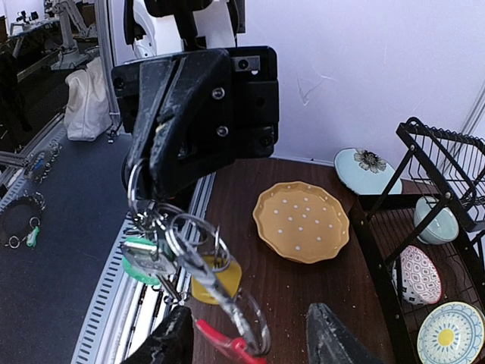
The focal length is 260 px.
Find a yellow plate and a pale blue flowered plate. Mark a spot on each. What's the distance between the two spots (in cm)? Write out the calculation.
Yellow plate: at (301, 221), depth ≈ 49.8 cm
Pale blue flowered plate: at (440, 343), depth ≈ 29.5 cm
Difference in the image plane ≈ 30.5 cm
Depth difference = 49.8 − 29.5 = 20.3 cm
Straight-line distance = √(difference in the image plane² + depth difference²) = √(30.5² + 20.3²) = 36.6 cm
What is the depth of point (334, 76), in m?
0.55
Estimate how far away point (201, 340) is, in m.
0.33
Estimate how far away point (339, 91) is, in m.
0.57
